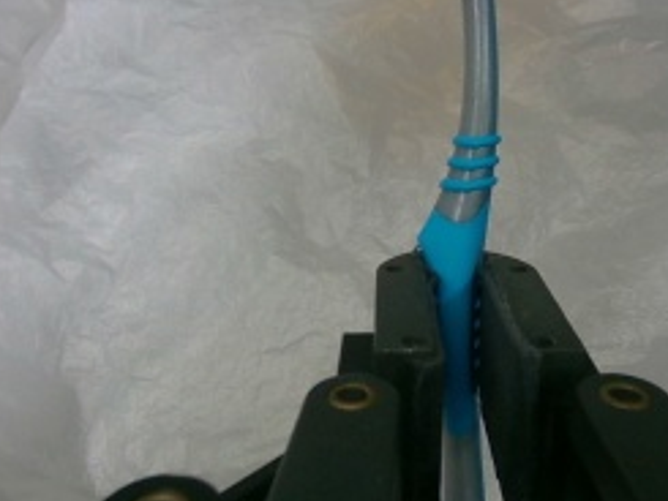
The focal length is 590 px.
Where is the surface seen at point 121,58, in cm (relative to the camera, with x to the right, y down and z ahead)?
(-8.9, -8.1, 26.3)

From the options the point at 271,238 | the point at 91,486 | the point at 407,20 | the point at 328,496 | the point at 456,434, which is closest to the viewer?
the point at 328,496

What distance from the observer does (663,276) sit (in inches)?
7.58

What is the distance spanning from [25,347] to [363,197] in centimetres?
12.8

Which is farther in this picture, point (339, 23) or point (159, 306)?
point (339, 23)

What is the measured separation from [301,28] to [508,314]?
208mm

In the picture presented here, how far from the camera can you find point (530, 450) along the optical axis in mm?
71

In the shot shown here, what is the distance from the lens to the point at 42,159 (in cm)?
24.8

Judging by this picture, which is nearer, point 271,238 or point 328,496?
point 328,496

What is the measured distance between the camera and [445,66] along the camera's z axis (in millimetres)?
239

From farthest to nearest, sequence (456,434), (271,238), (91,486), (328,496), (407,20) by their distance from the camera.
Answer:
1. (407,20)
2. (271,238)
3. (91,486)
4. (456,434)
5. (328,496)

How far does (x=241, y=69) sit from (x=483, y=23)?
0.169 meters

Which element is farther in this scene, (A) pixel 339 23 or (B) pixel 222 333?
(A) pixel 339 23

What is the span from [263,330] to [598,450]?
0.517ft

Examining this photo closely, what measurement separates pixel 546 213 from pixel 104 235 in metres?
0.163

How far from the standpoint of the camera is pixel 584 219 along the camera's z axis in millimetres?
205

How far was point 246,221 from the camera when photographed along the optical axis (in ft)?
0.734

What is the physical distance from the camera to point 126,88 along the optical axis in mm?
256

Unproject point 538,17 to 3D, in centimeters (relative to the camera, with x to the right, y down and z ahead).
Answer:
(8.7, -9.9, 24.5)

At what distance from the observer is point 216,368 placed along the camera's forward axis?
0.203 meters

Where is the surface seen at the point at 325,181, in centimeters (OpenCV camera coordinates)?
(-0.2, -2.6, 22.6)

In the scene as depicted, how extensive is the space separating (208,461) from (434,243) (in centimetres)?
13.3

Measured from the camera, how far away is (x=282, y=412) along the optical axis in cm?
19.4
